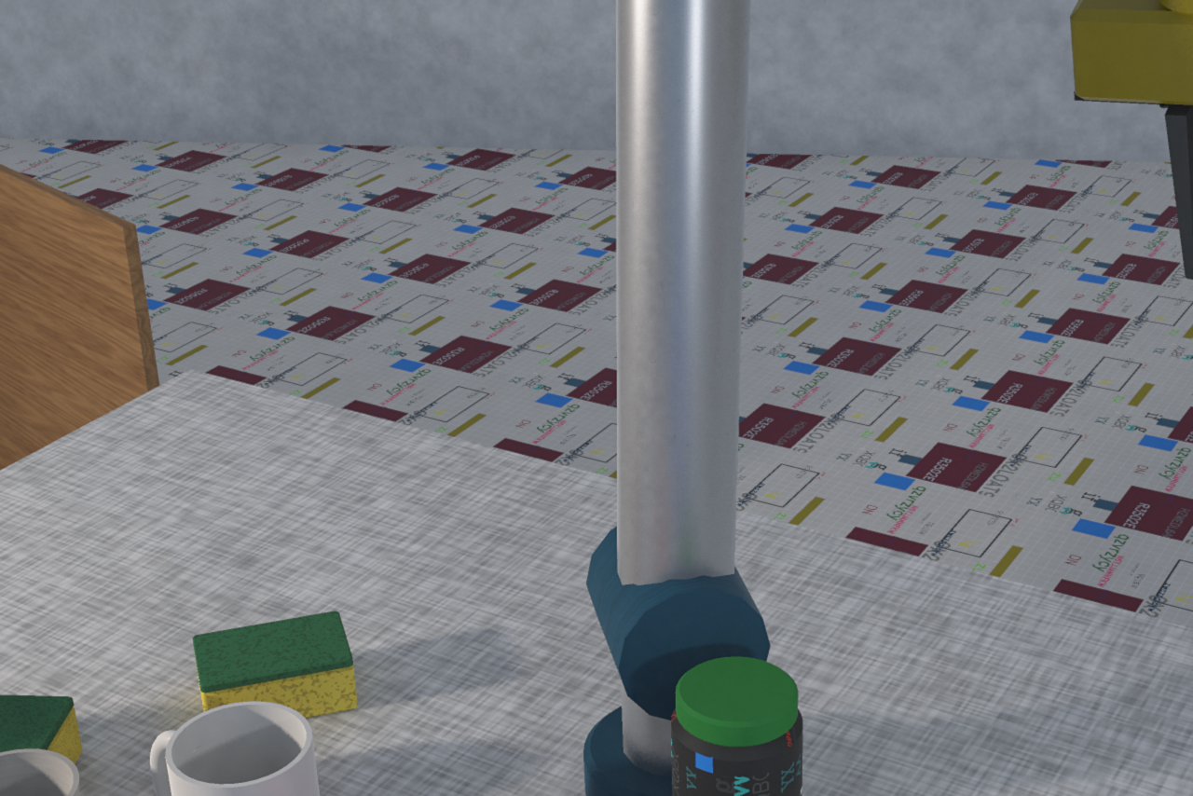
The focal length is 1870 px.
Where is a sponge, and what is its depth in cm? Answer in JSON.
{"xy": [279, 665], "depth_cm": 114.8}
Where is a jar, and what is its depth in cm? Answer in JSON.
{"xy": [736, 731], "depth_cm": 90.9}
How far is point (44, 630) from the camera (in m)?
1.27
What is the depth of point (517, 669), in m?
1.20
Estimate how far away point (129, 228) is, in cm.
180.5
